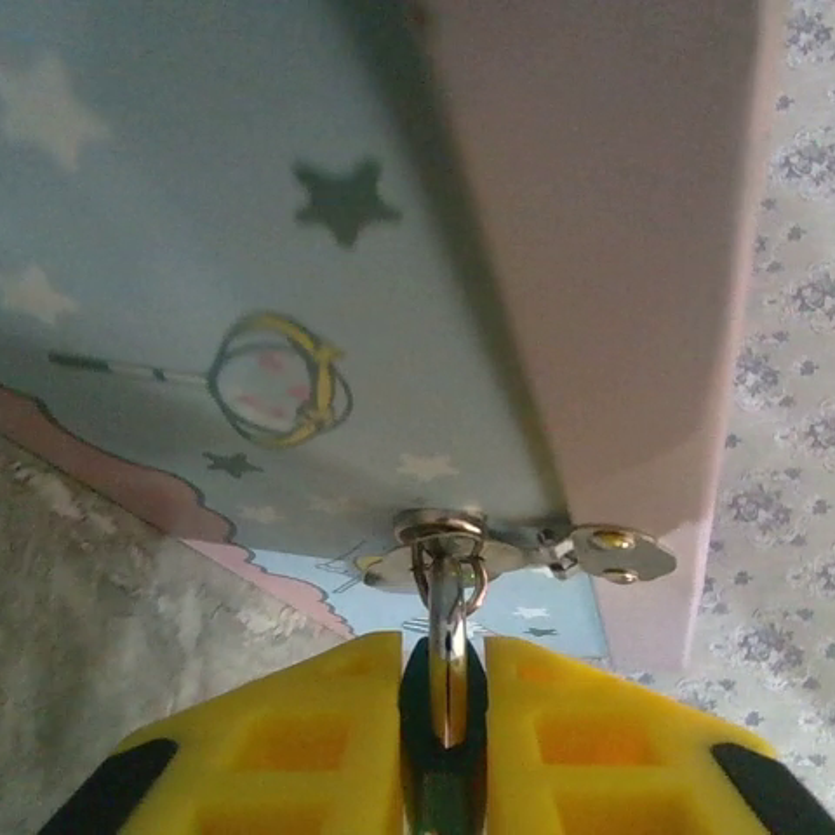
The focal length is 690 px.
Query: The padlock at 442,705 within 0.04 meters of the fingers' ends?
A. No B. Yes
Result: B.
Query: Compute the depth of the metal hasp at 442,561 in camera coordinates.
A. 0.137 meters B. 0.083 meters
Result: B.
